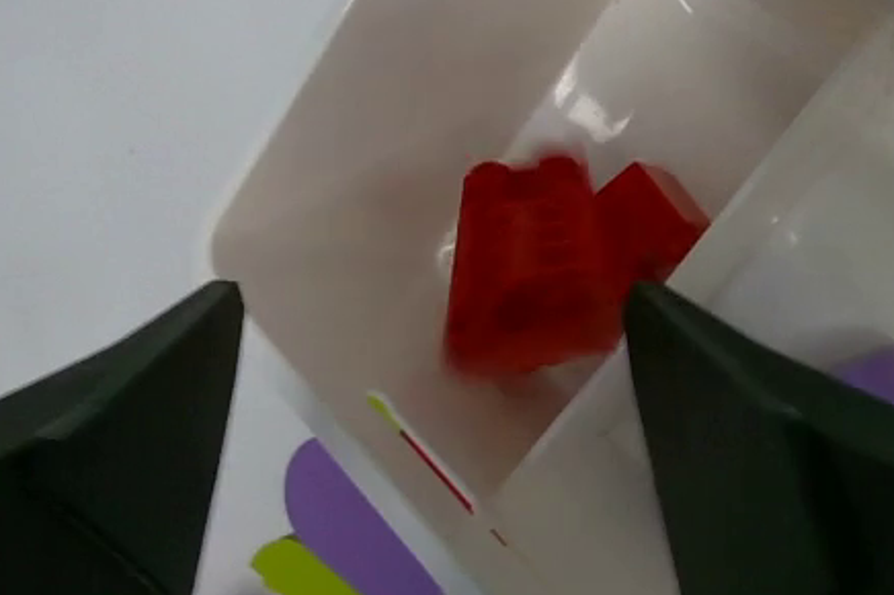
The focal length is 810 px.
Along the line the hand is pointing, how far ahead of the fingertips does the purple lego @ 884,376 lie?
approximately 0.3 inches
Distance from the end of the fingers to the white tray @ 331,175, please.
approximately 2.7 inches
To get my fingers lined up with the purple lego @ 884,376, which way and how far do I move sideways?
right by 4.2 inches
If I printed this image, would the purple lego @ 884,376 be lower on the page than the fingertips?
yes
